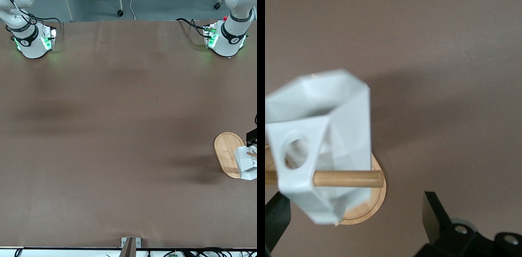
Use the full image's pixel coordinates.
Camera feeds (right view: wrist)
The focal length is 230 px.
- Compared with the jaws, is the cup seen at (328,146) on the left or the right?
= left
